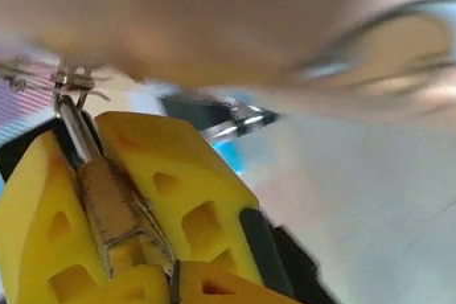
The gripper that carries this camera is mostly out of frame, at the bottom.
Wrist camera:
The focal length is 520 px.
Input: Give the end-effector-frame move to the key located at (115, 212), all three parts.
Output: Approximately 0.4 in to the left, 0.4 in up and 0.4 in forward.
